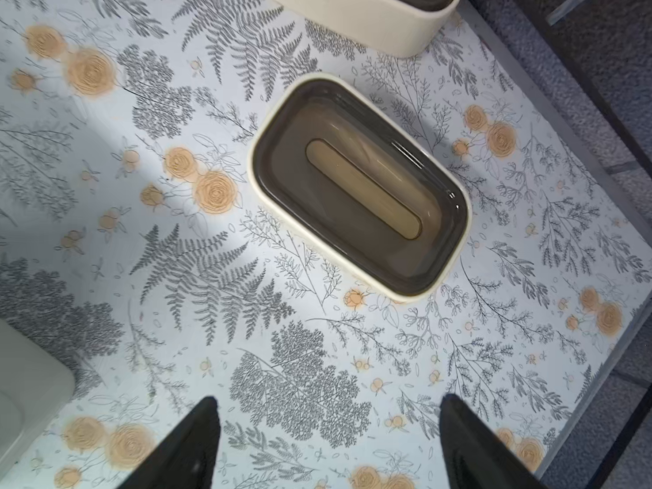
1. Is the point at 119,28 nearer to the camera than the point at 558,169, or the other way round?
the point at 119,28
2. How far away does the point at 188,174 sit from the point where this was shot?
11.5 inches
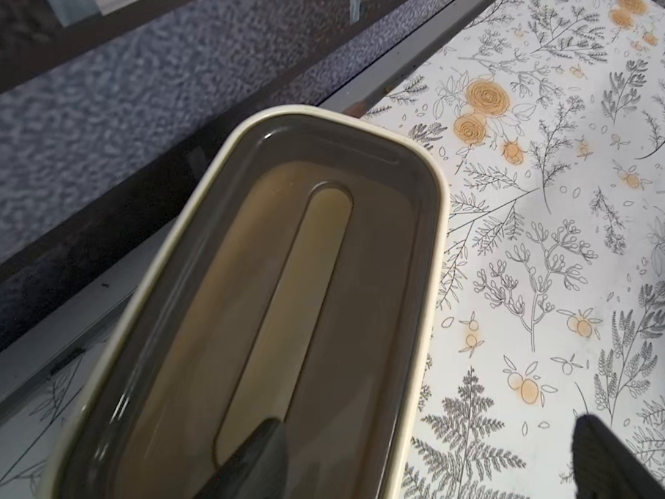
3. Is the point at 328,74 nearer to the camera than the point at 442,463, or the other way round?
the point at 442,463
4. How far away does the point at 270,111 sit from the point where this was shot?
8.7 inches
